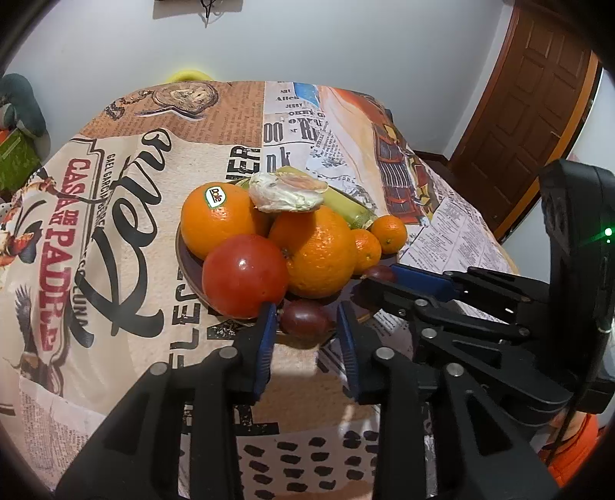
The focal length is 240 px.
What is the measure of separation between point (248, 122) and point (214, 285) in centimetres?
32.0

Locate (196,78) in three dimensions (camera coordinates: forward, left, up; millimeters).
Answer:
(793, 514, 780)

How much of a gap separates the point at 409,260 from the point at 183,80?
116.6 centimetres

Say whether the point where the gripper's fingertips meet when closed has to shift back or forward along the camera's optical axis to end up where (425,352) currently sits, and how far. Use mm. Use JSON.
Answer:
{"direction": "back", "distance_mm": 48}

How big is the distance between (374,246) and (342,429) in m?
0.137

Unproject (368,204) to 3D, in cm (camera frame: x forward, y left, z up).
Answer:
(27.4, -7.2, 5.2)

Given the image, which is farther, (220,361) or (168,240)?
(168,240)

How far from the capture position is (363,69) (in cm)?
104.3

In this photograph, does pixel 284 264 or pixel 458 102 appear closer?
pixel 284 264

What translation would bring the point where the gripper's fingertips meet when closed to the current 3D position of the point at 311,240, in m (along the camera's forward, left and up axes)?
(0.006, -0.002, 0.039)

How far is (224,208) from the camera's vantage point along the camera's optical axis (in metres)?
0.141

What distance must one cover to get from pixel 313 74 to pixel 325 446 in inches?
53.88

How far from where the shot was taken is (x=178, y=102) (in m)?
0.301

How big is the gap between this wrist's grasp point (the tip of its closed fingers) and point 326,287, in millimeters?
21

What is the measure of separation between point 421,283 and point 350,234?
0.207 ft

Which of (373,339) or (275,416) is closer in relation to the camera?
(373,339)

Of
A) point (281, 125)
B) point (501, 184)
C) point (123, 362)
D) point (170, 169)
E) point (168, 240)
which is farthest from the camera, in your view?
point (501, 184)

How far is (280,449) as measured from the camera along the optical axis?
0.103m

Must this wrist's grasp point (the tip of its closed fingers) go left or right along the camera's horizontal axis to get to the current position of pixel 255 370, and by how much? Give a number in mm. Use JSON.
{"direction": "left", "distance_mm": 18}

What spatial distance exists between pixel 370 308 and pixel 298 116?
34.1 cm

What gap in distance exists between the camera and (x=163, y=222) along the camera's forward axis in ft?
0.649

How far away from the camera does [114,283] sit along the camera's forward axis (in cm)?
14.2

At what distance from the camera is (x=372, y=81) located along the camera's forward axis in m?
1.119

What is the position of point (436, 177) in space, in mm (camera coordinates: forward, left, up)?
(374, -235, 129)

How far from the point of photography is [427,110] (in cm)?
139.8

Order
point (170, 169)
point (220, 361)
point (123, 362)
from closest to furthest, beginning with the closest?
point (220, 361), point (123, 362), point (170, 169)

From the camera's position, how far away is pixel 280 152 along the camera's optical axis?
0.308 meters
